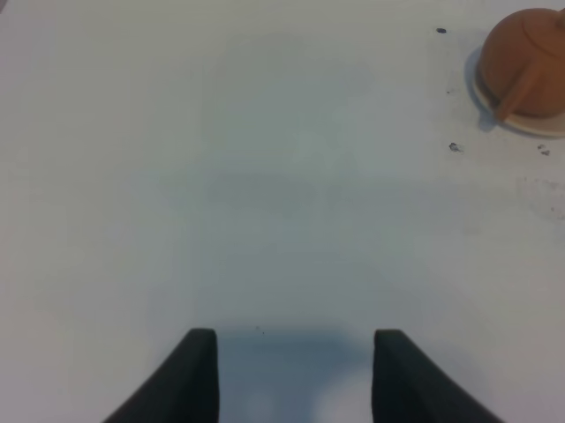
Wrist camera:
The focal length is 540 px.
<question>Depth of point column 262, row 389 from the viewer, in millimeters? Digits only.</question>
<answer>324</answer>
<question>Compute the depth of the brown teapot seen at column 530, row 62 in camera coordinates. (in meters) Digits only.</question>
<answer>0.408</answer>
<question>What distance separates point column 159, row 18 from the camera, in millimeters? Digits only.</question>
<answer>525</answer>
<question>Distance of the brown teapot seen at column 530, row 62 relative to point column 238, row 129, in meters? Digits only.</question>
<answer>0.230</answer>
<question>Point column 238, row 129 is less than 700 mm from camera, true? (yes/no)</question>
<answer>yes</answer>
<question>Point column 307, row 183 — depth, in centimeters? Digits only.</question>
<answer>41.7</answer>
